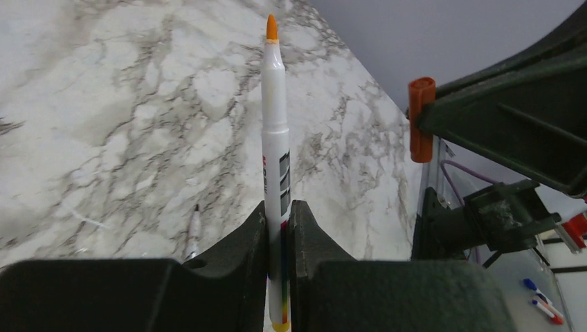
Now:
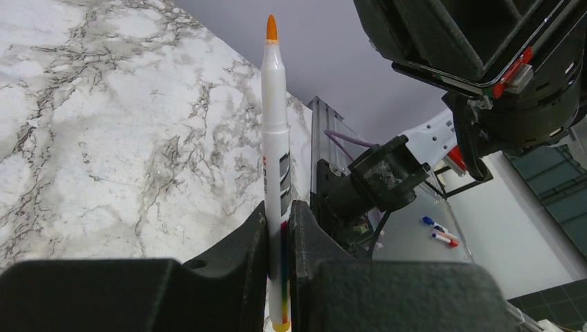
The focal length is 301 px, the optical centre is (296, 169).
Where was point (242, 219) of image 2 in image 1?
[360, 217]
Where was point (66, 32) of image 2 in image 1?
[260, 37]
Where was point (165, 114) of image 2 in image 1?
[314, 113]
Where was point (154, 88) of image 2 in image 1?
[308, 91]
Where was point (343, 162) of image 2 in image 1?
[449, 196]
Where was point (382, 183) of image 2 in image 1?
[498, 222]
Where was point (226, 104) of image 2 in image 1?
[357, 117]
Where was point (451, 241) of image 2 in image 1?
[555, 317]
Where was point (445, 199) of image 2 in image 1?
[551, 271]
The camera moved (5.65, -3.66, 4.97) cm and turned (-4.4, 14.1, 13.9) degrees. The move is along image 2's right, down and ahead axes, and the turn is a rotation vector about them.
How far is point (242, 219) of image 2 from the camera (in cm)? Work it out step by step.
Match in image 1: (360, 217)
Lens distortion: small
With the camera's turn undone = (360, 217) rotated by (4.4, -14.1, -13.9) degrees = (292, 185)
Parallax in x = 292 - 242 = 50 px
Pixels from centre = 292 - 296 = -4 px
Depth = (focal length * move right - pixels from centre * move ahead) / parallax = (301 * 5.65 - (-4) * 4.97) / 50 = (1700.65 - (-19.88)) / 50 = 1720.53 / 50 = 34.4 cm
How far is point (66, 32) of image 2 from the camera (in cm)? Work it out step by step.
Match in image 1: (260, 37)
Lens distortion: small
With the camera's turn undone = (260, 37) rotated by (4.4, -14.1, -13.9) degrees = (140, 21)
Parallax in x = 140 - 66 = 74 px
Pixels from centre = 140 - 296 = -156 px
Depth = (focal length * move right - pixels from centre * move ahead) / parallax = (301 * 5.65 - (-156) * 4.97) / 74 = (1700.65 - (-775.32)) / 74 = 2475.97 / 74 = 33.5 cm
